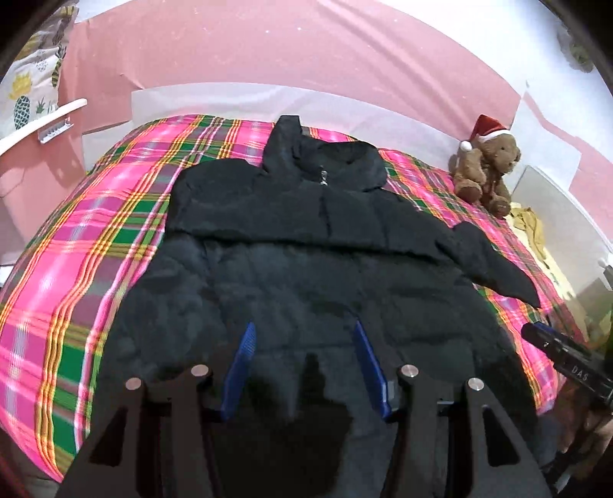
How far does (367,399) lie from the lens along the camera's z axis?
6.38 inches

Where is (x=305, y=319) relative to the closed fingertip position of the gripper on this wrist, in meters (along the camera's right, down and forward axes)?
(0.003, 0.016, 0.079)

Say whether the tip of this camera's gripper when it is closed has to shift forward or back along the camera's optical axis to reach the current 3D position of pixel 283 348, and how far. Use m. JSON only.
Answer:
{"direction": "forward", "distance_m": 0.054}

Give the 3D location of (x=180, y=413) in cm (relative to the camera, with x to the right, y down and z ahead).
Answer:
(-3.6, 4.4, 5.2)

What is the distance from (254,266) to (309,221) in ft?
0.326

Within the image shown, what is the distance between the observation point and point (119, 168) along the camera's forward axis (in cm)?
36.9

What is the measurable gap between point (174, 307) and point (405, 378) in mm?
181

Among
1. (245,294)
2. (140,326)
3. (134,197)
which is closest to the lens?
(140,326)

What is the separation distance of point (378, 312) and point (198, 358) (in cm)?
17.8

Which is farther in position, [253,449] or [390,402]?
[253,449]

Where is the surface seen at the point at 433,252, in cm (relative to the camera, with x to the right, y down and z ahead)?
(21.9, -1.8, 35.4)

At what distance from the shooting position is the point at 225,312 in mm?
195

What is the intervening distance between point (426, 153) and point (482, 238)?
645mm

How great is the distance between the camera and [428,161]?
89.2 centimetres

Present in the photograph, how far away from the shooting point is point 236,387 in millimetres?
79

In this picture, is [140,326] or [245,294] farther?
[245,294]

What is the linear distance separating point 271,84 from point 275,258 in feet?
2.386

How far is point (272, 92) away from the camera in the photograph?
66.3 cm

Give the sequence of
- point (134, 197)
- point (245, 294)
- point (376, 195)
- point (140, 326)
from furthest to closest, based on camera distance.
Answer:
point (376, 195), point (134, 197), point (245, 294), point (140, 326)

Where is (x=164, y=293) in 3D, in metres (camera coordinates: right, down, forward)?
(-0.123, 0.027, 0.183)

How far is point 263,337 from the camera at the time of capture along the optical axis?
18.8 cm

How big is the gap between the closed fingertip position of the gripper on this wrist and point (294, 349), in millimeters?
67

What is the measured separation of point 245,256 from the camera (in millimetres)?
248

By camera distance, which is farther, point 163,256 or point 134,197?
point 134,197

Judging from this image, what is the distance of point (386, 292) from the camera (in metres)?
0.260

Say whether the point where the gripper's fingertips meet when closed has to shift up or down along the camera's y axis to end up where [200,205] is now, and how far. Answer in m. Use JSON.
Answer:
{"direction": "up", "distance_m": 0.108}

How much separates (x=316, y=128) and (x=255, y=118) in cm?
22.5
